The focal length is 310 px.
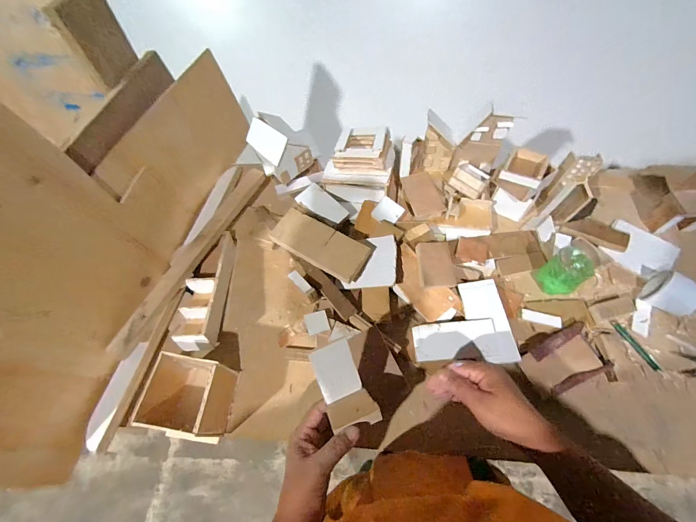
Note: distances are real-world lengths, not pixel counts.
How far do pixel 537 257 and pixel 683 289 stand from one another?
0.198m

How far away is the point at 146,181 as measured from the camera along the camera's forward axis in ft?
1.705

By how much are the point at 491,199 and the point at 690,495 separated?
121.3cm

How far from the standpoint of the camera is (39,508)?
1.126 metres

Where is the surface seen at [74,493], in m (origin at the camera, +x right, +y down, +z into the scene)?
(-1.007, 0.859, 1.135)

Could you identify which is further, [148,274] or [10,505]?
[10,505]

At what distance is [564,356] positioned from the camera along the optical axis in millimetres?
443

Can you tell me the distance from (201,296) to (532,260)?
0.585 m

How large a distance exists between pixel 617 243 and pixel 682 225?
0.449ft

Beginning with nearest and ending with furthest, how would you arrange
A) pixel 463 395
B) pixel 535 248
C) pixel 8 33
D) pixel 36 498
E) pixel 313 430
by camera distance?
pixel 463 395 < pixel 313 430 < pixel 535 248 < pixel 8 33 < pixel 36 498

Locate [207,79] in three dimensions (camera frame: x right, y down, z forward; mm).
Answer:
(-280, -364, 617)

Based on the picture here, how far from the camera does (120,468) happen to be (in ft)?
3.871

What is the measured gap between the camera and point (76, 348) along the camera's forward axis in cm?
43.9

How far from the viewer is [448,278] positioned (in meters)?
0.499

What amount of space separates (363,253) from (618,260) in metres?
0.436

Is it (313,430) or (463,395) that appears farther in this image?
(313,430)

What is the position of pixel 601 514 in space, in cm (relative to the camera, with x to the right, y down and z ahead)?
(24.5, 24.5, 29.8)

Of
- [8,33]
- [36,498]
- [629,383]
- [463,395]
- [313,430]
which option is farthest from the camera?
[36,498]

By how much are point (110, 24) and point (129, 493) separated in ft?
4.808

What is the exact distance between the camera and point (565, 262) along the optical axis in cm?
46.9

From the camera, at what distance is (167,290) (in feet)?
1.637

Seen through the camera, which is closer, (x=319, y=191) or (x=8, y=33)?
(x=319, y=191)

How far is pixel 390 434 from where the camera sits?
432 mm
